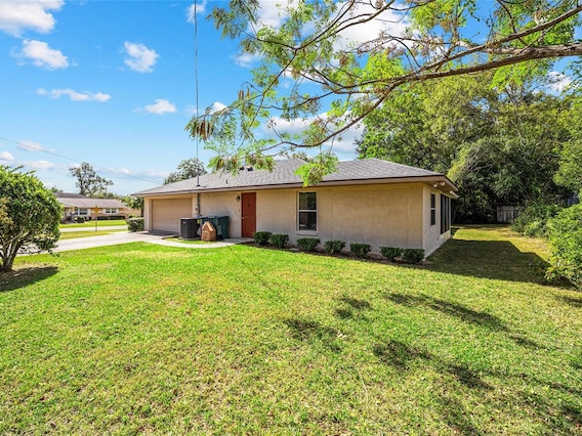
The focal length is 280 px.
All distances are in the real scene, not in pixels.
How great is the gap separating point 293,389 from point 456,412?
4.58 feet

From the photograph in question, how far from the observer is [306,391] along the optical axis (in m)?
2.65

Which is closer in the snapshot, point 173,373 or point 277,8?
point 173,373

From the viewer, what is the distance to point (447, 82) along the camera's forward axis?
19089 millimetres

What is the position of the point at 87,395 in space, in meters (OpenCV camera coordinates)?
(-1.84, 1.61, 2.53)

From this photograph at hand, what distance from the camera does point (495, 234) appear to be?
1662 cm

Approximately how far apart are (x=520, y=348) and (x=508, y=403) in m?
1.28

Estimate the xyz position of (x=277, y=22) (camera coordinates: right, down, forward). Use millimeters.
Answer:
(-227, -3142, 4542)

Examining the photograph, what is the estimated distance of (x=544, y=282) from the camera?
6447mm

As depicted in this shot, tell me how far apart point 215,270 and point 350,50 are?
18.1ft

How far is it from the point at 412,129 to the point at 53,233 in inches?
1016

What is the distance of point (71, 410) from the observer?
235cm

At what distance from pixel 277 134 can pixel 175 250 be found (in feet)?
21.1

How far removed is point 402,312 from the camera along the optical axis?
452 cm

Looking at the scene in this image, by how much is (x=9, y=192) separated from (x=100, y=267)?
250 cm

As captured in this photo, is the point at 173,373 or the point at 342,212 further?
the point at 342,212

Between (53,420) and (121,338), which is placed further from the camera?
(121,338)

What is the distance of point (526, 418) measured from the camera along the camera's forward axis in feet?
7.84

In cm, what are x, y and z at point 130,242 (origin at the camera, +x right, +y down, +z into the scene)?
(-700, 104, 1225)

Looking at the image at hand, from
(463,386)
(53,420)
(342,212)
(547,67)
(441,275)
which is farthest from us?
(342,212)

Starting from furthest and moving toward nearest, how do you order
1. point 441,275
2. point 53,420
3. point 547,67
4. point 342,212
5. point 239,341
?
point 342,212
point 441,275
point 547,67
point 239,341
point 53,420

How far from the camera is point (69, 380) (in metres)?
2.74

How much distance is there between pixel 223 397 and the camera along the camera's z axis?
8.38ft
